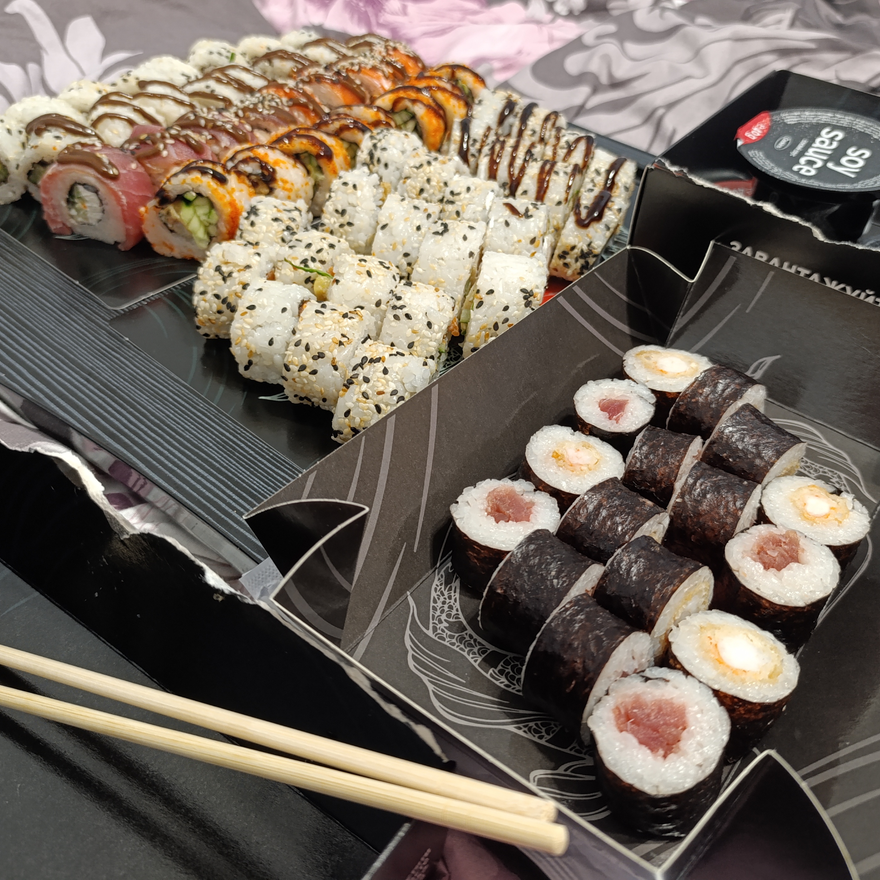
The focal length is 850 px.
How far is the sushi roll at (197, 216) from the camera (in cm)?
40.2
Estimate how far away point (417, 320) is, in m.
0.341
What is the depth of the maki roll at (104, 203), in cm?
40.6
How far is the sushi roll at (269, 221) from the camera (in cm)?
40.6
